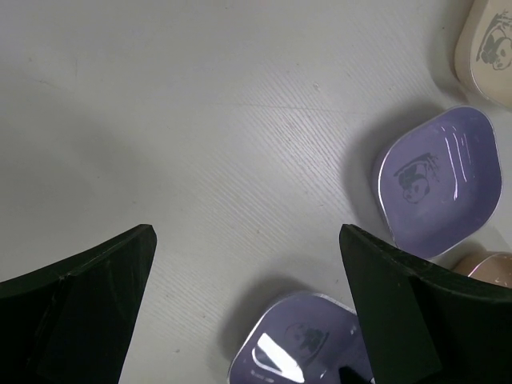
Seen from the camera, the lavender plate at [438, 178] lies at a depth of 0.347 metres.
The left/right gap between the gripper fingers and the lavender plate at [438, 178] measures 0.207 metres right.
